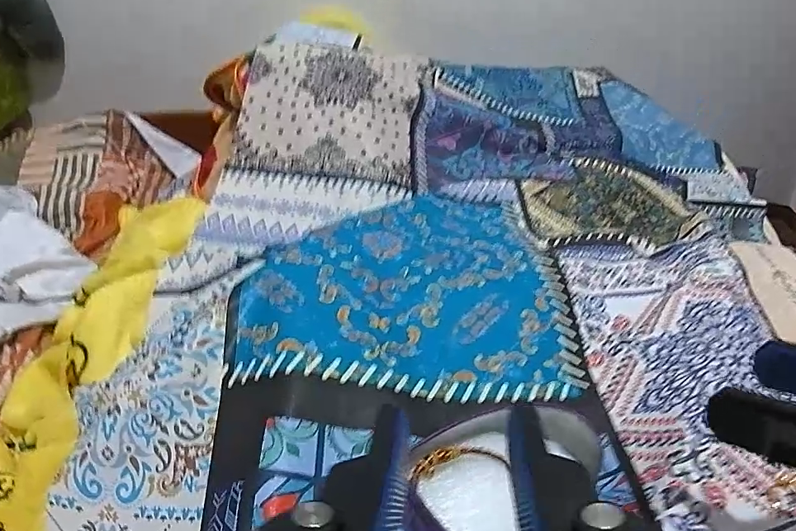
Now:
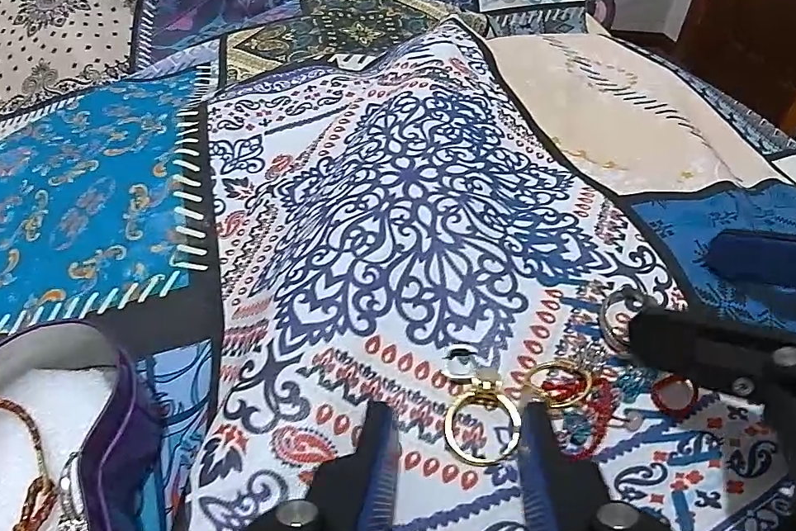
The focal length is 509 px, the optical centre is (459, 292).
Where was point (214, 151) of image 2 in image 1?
[574, 300]
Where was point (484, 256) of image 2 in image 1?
hidden
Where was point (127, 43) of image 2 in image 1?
[408, 146]
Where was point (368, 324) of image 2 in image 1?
hidden
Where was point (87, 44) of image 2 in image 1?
[376, 137]
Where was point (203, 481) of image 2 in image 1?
[668, 507]
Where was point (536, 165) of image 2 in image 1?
hidden
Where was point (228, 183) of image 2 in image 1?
[588, 327]
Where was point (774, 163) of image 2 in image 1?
out of view
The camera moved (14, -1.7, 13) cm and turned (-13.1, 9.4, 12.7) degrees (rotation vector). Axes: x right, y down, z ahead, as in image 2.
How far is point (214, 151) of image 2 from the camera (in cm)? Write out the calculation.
Same point in image 1: (574, 300)
Lens distortion: too large to triangulate
Depth by eye ≈ 23.2 cm
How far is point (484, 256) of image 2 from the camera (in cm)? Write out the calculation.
Same point in image 1: hidden, so can't triangulate
Depth by eye ≈ 15.8 cm
